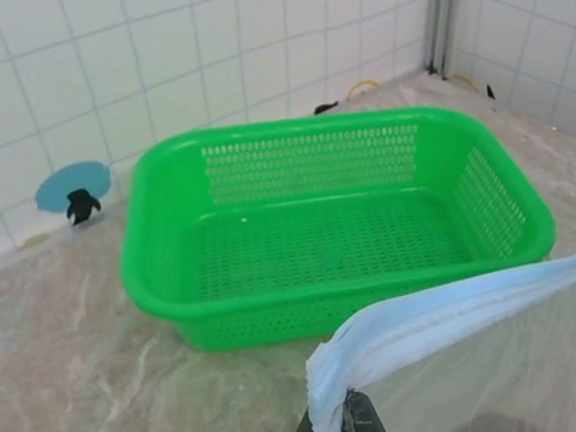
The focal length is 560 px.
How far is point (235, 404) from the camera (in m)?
0.471
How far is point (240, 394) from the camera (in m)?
0.479
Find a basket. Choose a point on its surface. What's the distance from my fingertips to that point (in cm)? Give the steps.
Where the fingertips would meet: pixel (340, 424), depth ~ 9.6 cm
Basket: pixel (272, 229), depth ~ 63.4 cm
Forward = object depth - fingertip depth = 63.4 - 9.6 = 53.8 cm
Right of the fingertips ~ -7.0 cm
Down from the fingertips ~ -3.5 cm
Distance = sqrt(forward**2 + right**2 + down**2) = sqrt(53.8**2 + (-7.0)**2 + (-3.5)**2) = 54.4 cm
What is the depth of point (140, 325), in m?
0.537
